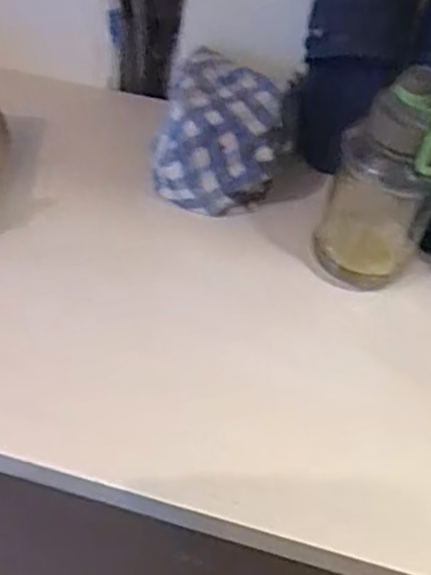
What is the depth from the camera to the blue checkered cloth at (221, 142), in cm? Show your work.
Edges: (209, 48), (209, 217)
Actual span across the line of sight ≈ 21.9 cm
Span in pixels = 217 - 48 = 169 px
Focal length ≈ 690 px
Depth = focal length * actual span / span in pixels = 690 * 21.9 / 169 = 89.4 cm
